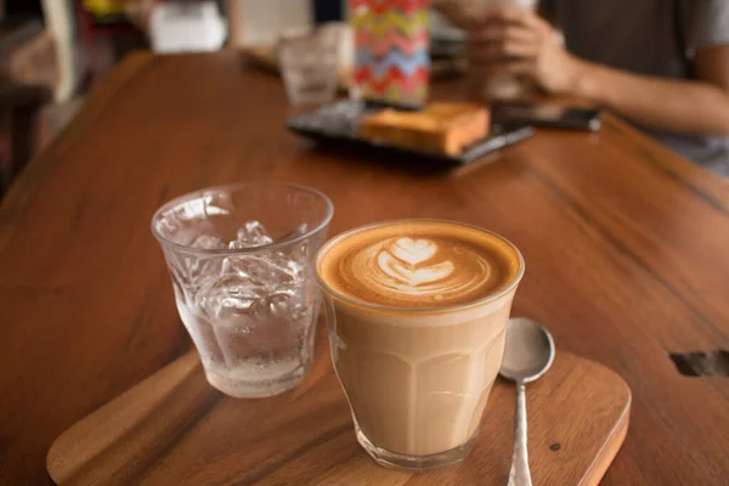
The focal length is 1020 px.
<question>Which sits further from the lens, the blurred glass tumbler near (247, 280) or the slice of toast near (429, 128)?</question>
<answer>slice of toast</answer>
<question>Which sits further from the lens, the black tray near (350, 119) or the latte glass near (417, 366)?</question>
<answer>black tray</answer>
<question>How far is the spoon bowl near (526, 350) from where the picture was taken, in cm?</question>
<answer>47.8</answer>
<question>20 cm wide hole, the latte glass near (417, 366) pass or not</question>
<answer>yes</answer>
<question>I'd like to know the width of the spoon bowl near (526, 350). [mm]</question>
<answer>29</answer>
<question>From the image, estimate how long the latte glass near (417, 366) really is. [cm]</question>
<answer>10.2</answer>
